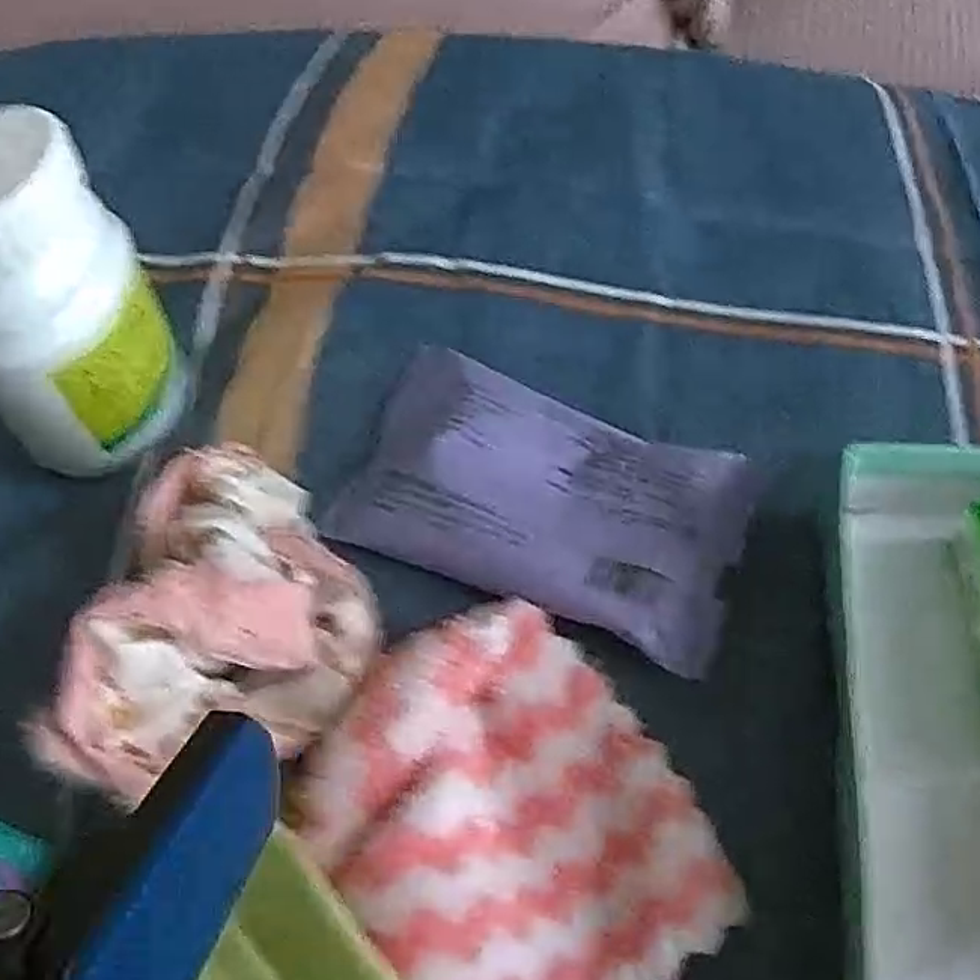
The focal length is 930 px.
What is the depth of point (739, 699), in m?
0.215
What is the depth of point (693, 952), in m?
0.173
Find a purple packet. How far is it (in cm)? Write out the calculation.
Position in the image: (544, 518)
Edge pixels: (372, 434), (729, 573)
Apparent size = √((729 - 372)² + (573 - 434)²) = 383 px
Actual size ≈ 10.2 cm
Depth = focal length · actual size / apparent size = 930 · 10.2 / 383 = 24.8 cm
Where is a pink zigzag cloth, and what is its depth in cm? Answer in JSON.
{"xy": [514, 834], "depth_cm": 18.8}
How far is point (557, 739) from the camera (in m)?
0.203
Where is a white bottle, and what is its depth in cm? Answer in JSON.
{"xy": [39, 285], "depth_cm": 18.2}
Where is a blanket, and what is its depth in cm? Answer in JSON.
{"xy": [634, 217], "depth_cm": 29.6}
